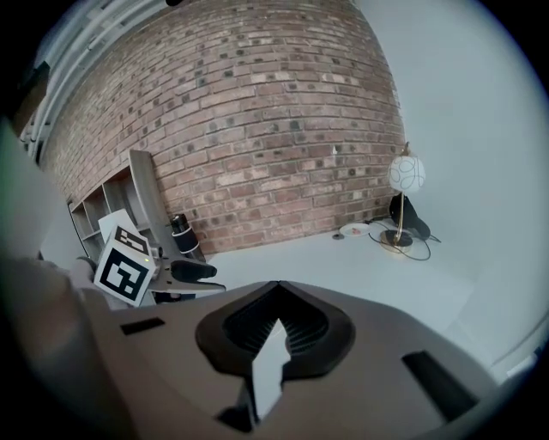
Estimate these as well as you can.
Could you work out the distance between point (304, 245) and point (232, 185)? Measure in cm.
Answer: 42.3 cm
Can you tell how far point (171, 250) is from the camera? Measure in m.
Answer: 0.506 m
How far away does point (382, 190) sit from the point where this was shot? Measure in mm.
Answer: 619 mm
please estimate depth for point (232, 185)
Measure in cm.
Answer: 52.9 cm
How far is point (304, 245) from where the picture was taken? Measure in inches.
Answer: 23.4 in
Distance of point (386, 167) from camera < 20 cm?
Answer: No
